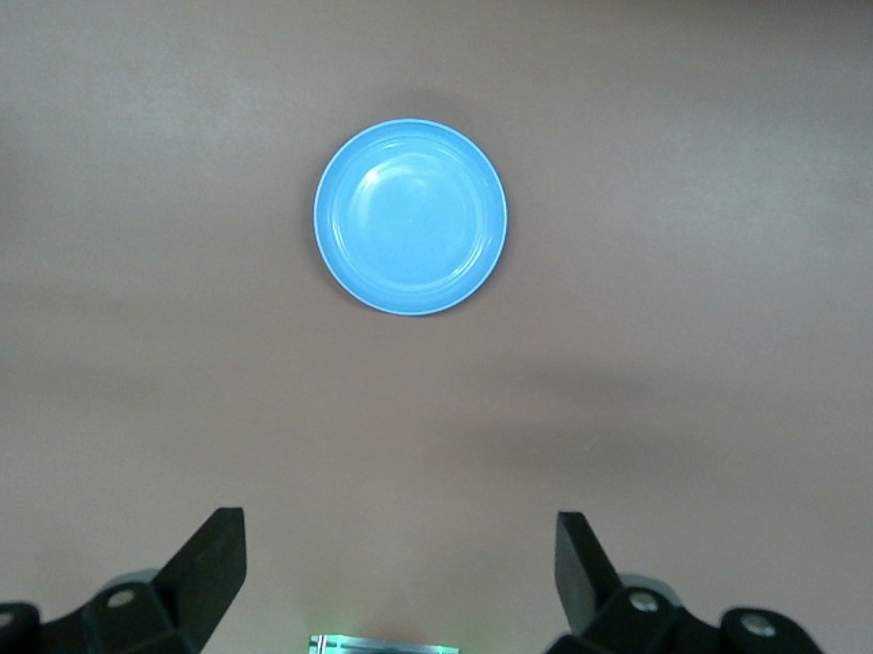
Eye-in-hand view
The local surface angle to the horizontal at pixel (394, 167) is 2°.
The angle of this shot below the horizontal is 78°.
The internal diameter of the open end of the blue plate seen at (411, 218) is 18.4 cm.
